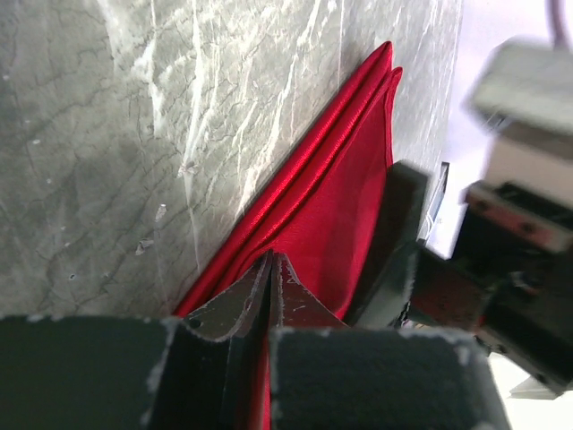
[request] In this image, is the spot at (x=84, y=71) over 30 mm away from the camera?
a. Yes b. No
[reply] a
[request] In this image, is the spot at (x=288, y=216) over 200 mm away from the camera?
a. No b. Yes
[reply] a
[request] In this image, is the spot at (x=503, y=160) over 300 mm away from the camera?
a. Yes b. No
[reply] b
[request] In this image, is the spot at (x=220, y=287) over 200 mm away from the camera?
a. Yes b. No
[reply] b
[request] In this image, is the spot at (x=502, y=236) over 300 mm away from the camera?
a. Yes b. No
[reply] b
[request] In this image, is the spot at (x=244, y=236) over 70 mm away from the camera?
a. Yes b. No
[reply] a
